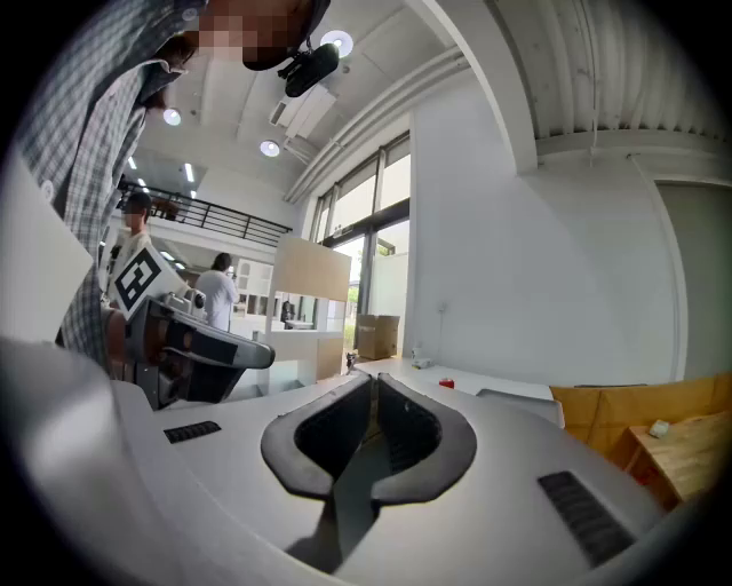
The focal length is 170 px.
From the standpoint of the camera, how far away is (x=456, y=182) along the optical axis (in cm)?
145.5

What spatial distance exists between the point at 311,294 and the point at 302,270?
0.304 m

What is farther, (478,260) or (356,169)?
(356,169)

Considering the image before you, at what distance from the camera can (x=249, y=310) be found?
10.358ft

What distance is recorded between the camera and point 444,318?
1415 mm

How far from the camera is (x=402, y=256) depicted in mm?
2280

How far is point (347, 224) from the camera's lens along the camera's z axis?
349.1 centimetres

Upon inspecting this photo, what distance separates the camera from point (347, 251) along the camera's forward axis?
336.4 centimetres

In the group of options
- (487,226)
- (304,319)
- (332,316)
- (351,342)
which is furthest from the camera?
(304,319)

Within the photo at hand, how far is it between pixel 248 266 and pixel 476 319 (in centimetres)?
387.9

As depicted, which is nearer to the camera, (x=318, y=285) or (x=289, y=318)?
(x=318, y=285)

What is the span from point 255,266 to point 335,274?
217.7 centimetres

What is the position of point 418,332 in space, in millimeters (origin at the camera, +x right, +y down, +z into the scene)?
(431, 382, 1585)

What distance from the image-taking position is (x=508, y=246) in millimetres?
1095

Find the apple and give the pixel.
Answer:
[446,382]

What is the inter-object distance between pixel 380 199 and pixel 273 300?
2.404 m

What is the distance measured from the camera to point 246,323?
9.532 ft

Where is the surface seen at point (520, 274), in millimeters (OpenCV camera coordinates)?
(1068, -131, 1014)
